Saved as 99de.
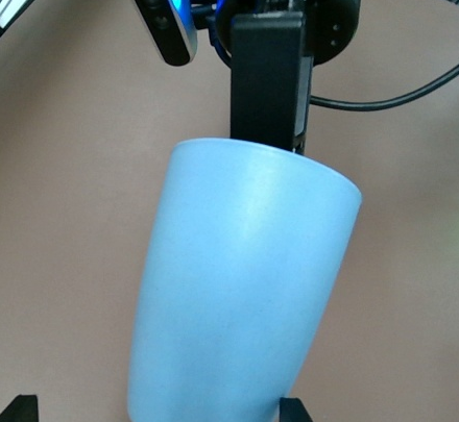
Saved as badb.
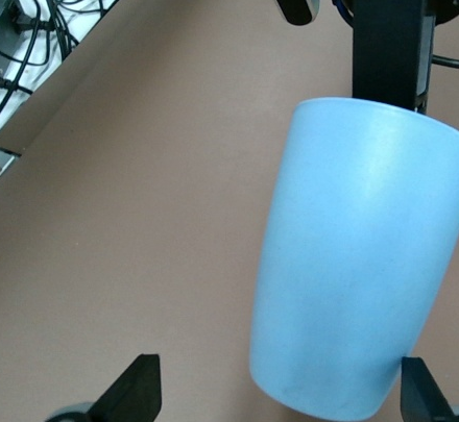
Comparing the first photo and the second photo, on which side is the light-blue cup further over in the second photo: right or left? right
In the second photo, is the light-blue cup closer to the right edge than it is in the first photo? yes
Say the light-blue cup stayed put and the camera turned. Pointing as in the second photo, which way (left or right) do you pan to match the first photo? right
